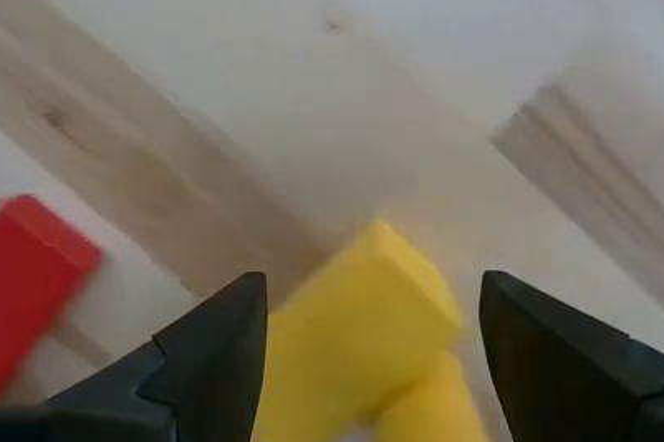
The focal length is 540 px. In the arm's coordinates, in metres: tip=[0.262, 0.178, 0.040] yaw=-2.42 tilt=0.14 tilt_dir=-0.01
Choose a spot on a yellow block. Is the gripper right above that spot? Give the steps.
Yellow block: pixel (366, 323)
Going straight down, the gripper lands at: (374, 266)
Error right in the image ≈ -0.001 m
Error up in the image ≈ -0.014 m
Image right, in the arm's axes = (cos(yaw), sin(yaw)) = (cos(-2.42), sin(-2.42)) = (-0.751, -0.661)
Image up, in the arm's axes = (-sin(yaw), cos(yaw)) = (0.661, -0.751)
Move = error right * image right + error up * image up = -0.001 * (-0.751, -0.661) + (-0.014) * (0.661, -0.751) = (-0.009, 0.011) m
Goal = tip + move = (0.262, 0.178) + (-0.009, 0.011) = (0.253, 0.189) m
Length of the move = sqrt((-0.009)^2 + 0.011^2) = 0.014 m
Lined up (within 0.02 m)? 0.014 < 0.02, so yes
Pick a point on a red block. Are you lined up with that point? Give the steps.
Red block: pixel (32, 260)
Going straight down, the gripper lands at: (374, 266)
Error right in the image ≈ -0.094 m
Error up in the image ≈ -0.007 m
Image right, in the arm's axes = (cos(yaw), sin(yaw)) = (cos(-2.42), sin(-2.42)) = (-0.751, -0.661)
Image up, in the arm's axes = (-sin(yaw), cos(yaw)) = (0.661, -0.751)
Move = error right * image right + error up * image up = -0.094 * (-0.751, -0.661) + (-0.007) * (0.661, -0.751) = (0.066, 0.067) m
Goal = tip + move = (0.262, 0.178) + (0.066, 0.067) = (0.328, 0.245) m
Length of the move = sqrt(0.066^2 + 0.067^2) = 0.094 m
Lined up (within 0.02 m)? 0.094 >= 0.02, so no
